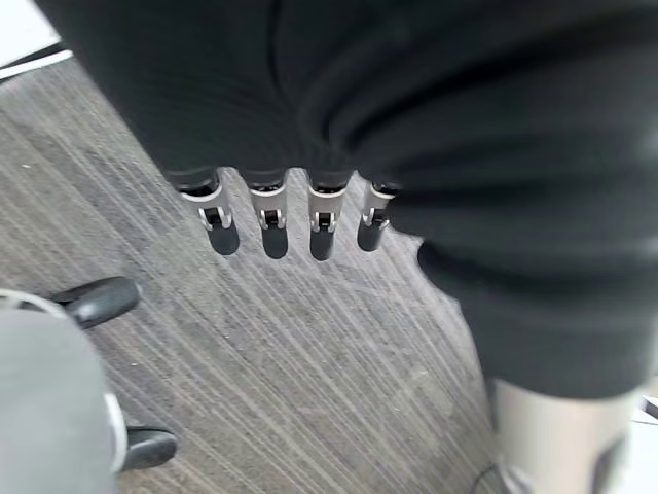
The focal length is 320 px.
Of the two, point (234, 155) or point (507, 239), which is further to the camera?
point (234, 155)

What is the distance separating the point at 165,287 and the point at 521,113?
1.975 feet

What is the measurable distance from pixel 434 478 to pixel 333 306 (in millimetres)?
674

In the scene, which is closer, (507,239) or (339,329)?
(507,239)

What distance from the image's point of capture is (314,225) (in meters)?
0.17

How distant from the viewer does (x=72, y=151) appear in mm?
487

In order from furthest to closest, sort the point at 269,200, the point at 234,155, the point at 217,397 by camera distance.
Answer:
the point at 217,397
the point at 269,200
the point at 234,155

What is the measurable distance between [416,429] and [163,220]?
0.85 metres

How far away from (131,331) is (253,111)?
22.84 inches

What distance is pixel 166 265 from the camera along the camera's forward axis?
55.4cm

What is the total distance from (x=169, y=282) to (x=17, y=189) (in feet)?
0.78

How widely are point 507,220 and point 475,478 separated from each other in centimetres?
137.0

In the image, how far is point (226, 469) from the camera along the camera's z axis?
2.085 feet

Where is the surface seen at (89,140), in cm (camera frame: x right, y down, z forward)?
(-37.7, -19.1, 49.7)

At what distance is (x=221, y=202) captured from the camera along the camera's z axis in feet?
0.47

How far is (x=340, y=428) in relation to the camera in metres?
0.78

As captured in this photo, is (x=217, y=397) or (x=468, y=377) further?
(x=468, y=377)

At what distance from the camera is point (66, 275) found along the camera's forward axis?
489 millimetres

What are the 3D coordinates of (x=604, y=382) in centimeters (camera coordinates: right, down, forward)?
(4.0, 1.8, 4.8)

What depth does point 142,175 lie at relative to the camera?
0.53 m

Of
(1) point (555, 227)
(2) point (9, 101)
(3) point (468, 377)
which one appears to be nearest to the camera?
(1) point (555, 227)

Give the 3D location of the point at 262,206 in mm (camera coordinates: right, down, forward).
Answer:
(-36, -29, 159)

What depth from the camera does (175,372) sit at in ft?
1.89
